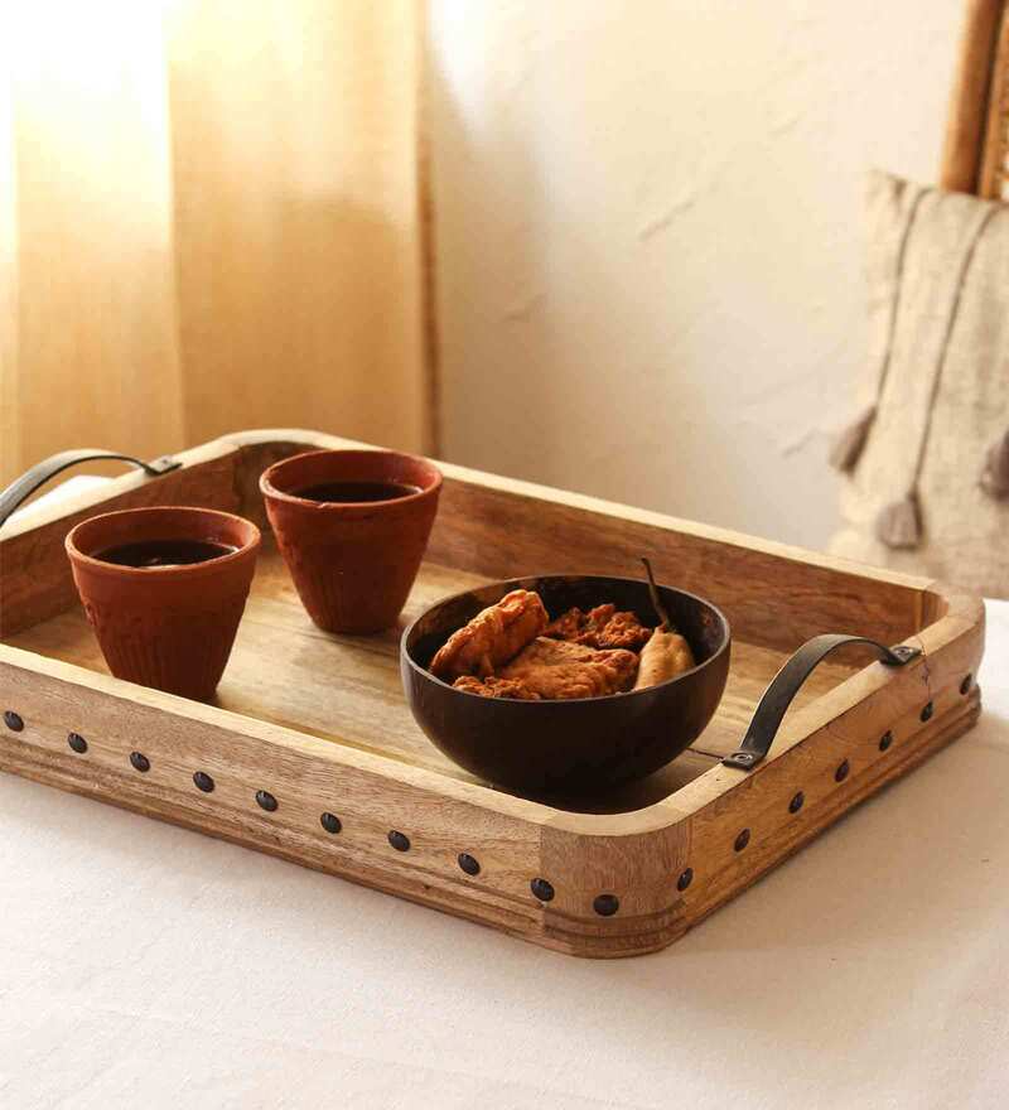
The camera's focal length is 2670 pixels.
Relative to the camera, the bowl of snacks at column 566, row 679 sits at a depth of 105.0 centimeters.
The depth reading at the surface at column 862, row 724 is 107.7 centimeters.
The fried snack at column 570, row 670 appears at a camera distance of 105.8 centimeters.
